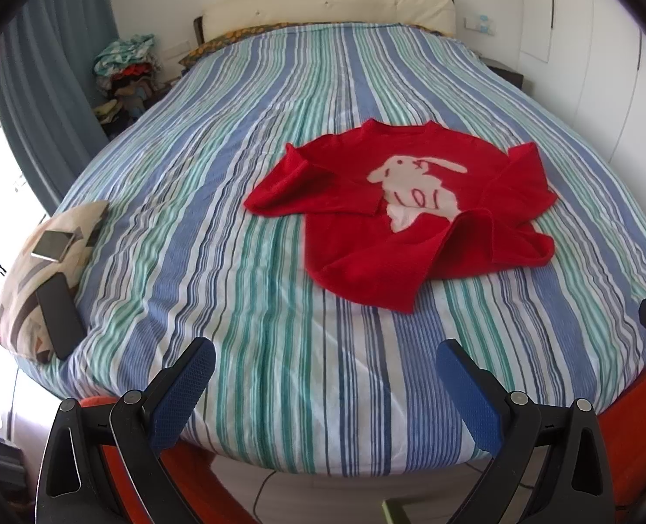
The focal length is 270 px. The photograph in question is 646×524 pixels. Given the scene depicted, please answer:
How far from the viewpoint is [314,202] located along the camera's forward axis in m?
0.389

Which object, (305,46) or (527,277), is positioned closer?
(527,277)

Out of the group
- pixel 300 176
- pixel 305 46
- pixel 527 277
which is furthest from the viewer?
pixel 305 46

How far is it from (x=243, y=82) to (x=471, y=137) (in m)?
0.990

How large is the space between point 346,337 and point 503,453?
0.230 m

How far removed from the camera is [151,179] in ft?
1.680

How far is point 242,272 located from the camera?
1.088ft

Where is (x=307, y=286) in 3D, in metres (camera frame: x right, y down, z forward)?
(-0.018, 0.029, 0.311)

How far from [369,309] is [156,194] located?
48.3 centimetres

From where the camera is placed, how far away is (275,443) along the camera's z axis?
0.209 metres

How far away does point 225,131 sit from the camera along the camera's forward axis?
0.603 m

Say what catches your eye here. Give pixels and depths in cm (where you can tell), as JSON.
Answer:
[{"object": "patterned pillow", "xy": [27, 280]}, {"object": "striped bed", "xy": [223, 220], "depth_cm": 39.3}, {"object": "small red sweater", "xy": [362, 254], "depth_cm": 31.2}]

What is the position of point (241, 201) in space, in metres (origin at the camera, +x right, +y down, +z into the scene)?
(-0.132, -0.098, 0.413)

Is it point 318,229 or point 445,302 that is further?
point 318,229

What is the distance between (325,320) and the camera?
0.929 ft

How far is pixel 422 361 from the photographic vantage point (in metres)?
0.244

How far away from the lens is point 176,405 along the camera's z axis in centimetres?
7.2

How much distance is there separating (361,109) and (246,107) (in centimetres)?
36.9
